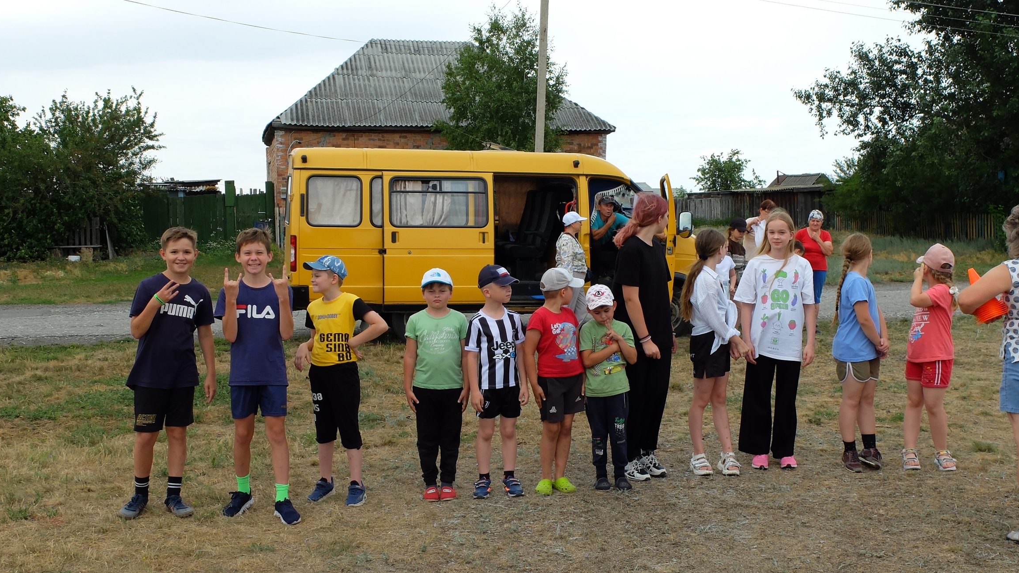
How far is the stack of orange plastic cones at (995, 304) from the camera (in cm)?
448.4
